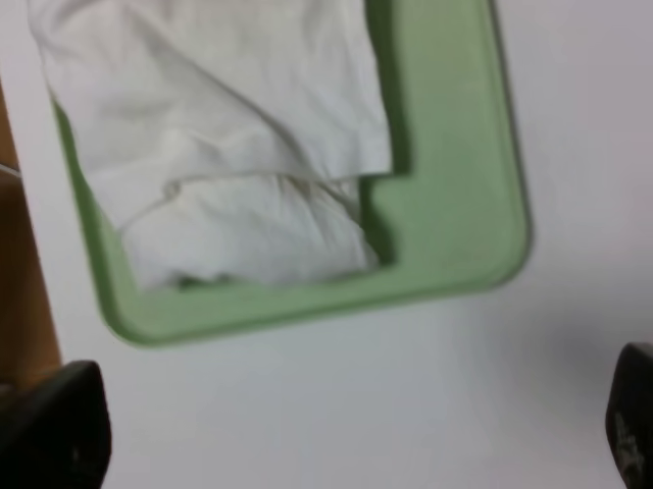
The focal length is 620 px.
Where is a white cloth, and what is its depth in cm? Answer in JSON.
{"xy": [228, 117], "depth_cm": 32.4}
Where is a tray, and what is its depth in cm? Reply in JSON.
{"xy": [445, 226], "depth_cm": 34.3}
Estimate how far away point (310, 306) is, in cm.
36.2
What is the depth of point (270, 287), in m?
0.364
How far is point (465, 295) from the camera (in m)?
0.346
